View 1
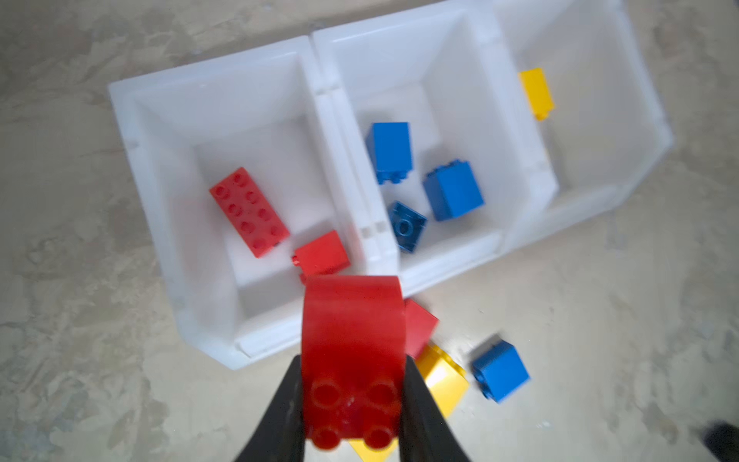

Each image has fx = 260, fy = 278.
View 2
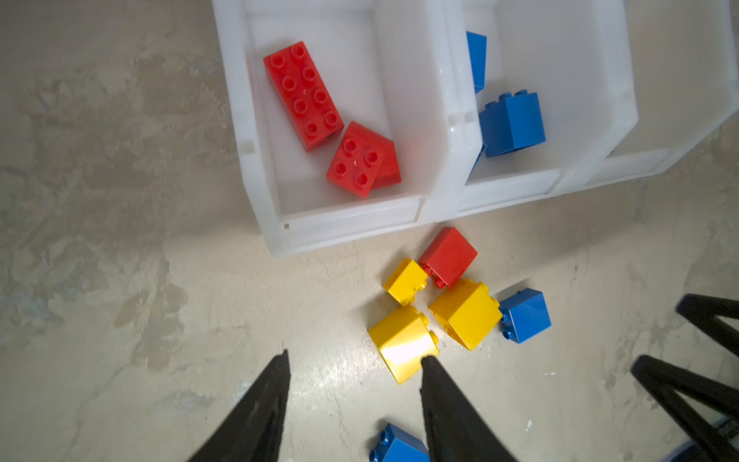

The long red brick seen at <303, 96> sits 18.5 centimeters from the camera.
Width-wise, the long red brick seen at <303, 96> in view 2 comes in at 3.1 centimeters.
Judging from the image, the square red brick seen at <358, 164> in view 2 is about 4.5 centimeters long.
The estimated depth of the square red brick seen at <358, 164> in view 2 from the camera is 18.1 centimeters.
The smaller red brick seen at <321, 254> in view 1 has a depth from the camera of 21.3 centimeters.
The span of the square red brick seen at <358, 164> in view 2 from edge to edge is 3.2 centimeters.
